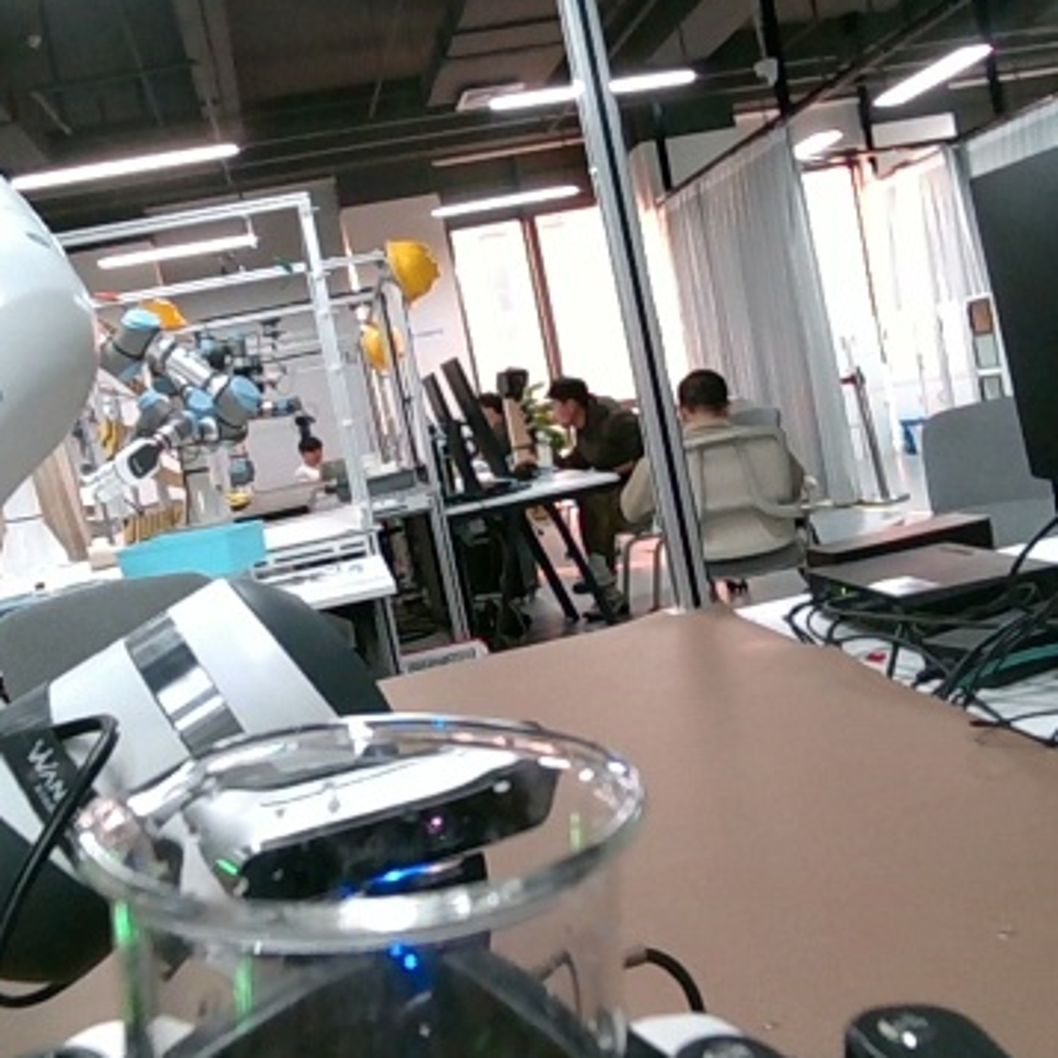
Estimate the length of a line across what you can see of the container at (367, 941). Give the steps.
Real size ≈ 4.5 cm
Edge pixels: (125, 976), (619, 976)
Size in the image = 619 - 125 = 494 px
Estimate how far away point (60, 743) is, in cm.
42.1
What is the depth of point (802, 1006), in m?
0.558
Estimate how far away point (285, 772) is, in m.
0.128
